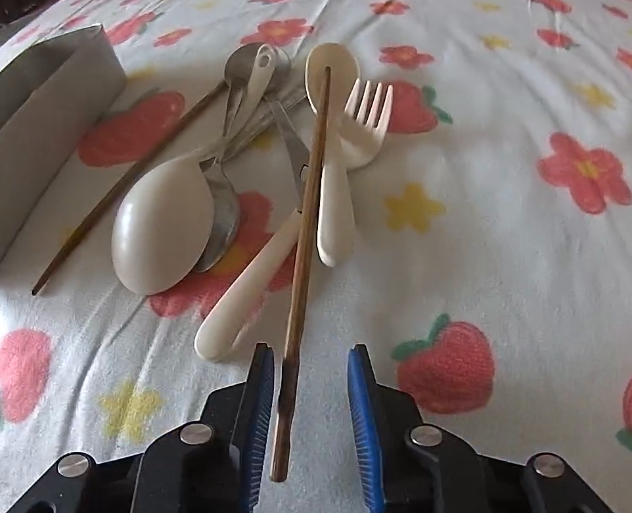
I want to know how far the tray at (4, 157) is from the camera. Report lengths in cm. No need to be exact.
In this image, the depth of the tray at (4, 157) is roughly 18cm.

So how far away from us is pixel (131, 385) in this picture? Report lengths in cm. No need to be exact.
From the viewpoint of this photo, pixel (131, 385) is 14cm away.

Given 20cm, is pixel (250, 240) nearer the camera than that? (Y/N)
Y

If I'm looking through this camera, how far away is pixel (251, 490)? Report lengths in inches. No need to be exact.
Looking through the camera, pixel (251, 490) is about 3in away.

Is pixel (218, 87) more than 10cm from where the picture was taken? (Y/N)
Y

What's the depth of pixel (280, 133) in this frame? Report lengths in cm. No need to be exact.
The estimated depth of pixel (280, 133) from the camera is 21cm.

